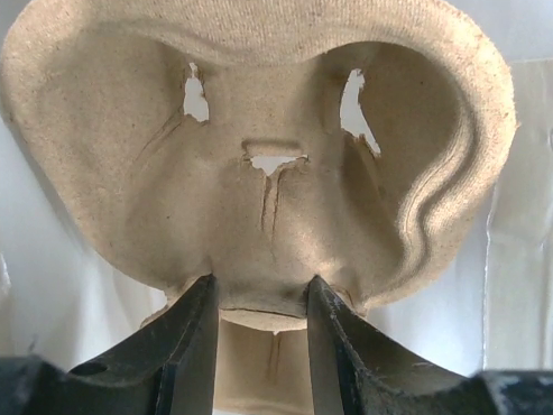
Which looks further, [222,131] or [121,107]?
[222,131]

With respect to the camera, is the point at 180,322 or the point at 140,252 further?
the point at 140,252

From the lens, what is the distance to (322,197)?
0.143 meters

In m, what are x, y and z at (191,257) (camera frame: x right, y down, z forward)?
(-0.028, 0.016, 0.142)

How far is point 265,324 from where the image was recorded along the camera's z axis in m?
0.153

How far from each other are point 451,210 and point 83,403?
0.098 metres

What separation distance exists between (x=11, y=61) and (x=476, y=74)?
9.3 centimetres

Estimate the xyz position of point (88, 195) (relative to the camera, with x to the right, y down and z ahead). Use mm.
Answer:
(-49, -3, 115)

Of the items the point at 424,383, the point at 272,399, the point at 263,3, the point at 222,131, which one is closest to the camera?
the point at 424,383

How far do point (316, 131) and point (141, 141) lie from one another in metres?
0.053

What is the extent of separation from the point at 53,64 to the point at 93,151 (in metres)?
0.024

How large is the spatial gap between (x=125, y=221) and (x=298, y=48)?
2.73 inches

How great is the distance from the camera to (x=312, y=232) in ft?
0.466

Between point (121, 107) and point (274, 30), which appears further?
point (121, 107)

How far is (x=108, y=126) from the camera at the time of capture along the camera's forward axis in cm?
11.2

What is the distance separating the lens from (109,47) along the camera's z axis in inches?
3.97

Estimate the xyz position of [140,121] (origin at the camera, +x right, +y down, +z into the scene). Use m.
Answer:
(-0.037, -0.023, 0.120)

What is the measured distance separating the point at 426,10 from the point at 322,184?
6.7cm

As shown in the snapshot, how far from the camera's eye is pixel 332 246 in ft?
0.468

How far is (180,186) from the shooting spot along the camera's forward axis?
0.136 meters

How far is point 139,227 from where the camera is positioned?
131mm

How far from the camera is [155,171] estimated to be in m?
0.130

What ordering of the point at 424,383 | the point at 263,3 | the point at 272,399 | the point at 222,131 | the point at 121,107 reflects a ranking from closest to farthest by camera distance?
the point at 424,383 → the point at 263,3 → the point at 121,107 → the point at 222,131 → the point at 272,399
